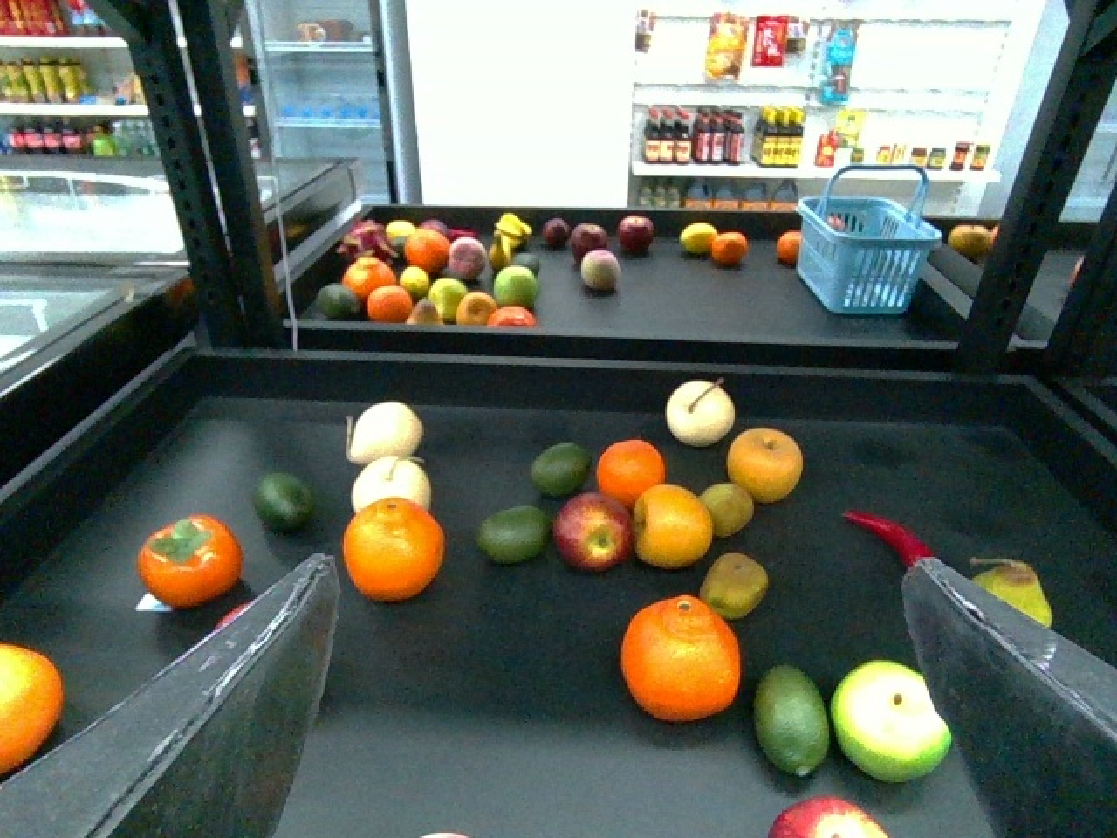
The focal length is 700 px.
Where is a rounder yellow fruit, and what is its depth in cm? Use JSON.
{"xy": [672, 522], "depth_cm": 67.6}
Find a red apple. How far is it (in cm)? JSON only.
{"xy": [590, 528], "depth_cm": 67.7}
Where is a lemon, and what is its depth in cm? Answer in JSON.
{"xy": [695, 236], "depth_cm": 152.7}
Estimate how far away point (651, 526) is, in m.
0.68
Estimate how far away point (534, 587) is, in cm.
68.7
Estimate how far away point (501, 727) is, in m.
0.56
